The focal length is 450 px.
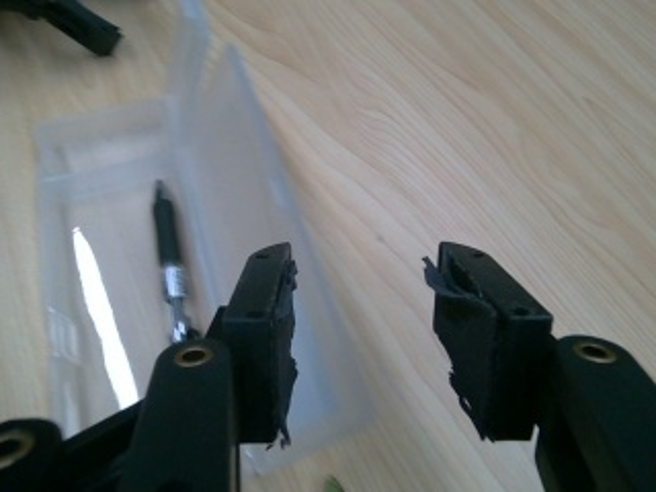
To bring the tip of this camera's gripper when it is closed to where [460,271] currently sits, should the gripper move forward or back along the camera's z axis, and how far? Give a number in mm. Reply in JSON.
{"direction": "back", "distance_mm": 22}

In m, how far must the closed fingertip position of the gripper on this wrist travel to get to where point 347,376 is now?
0.11

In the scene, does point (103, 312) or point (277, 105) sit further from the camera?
point (277, 105)

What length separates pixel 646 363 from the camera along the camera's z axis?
218 mm

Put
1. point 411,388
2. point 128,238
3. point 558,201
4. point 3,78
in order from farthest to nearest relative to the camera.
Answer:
point 3,78, point 558,201, point 128,238, point 411,388

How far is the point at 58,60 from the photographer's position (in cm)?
29.5

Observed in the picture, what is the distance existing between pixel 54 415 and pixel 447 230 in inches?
8.33

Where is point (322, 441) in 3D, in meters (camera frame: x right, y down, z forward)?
(-0.002, 0.086, 0.194)

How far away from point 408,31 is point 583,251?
196 millimetres

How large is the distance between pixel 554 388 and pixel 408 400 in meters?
0.14

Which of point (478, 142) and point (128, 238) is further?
point (478, 142)

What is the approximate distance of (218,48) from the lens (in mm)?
308

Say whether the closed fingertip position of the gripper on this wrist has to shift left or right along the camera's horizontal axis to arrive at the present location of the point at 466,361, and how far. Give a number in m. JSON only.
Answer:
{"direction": "right", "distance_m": 0.018}

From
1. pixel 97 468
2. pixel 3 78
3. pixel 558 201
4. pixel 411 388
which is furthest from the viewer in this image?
pixel 3 78

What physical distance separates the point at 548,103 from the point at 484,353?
0.28 metres

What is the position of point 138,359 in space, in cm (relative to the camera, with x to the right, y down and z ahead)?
(-8.9, 5.3, 20.7)

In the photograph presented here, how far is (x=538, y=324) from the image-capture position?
0.232 ft

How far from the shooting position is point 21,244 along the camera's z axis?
232 mm

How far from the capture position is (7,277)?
223mm

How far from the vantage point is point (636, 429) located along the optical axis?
0.178ft

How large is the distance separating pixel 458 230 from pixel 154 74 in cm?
21.9

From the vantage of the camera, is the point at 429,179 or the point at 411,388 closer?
the point at 411,388

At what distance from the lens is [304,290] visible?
0.23 m

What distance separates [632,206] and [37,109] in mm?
365

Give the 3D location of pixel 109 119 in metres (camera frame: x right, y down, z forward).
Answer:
(-0.135, -0.078, 0.273)

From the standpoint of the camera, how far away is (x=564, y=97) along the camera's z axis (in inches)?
11.84

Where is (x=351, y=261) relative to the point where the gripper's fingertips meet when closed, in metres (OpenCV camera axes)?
(0.004, 0.002, 0.124)
